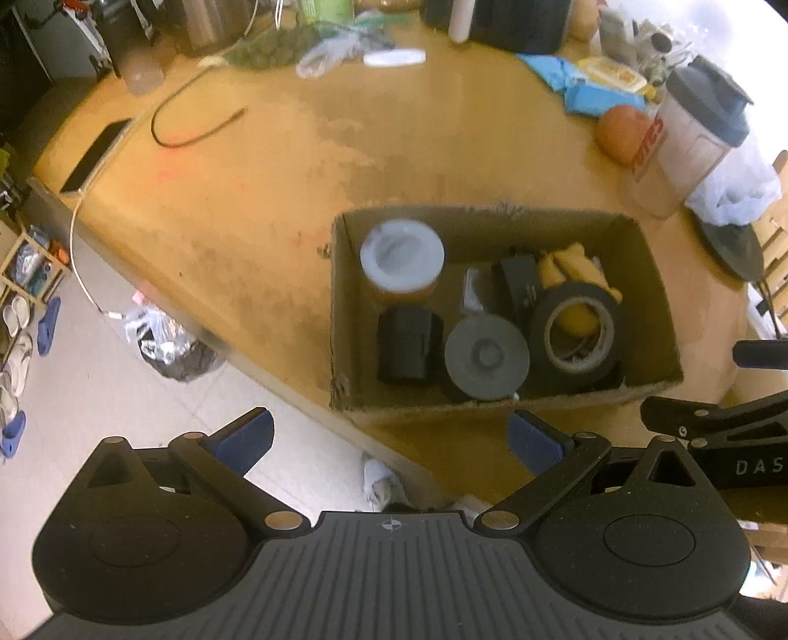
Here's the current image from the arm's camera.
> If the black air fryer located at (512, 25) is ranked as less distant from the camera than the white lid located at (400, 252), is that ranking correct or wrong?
wrong
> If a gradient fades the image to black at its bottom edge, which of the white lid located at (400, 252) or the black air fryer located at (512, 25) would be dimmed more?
the white lid
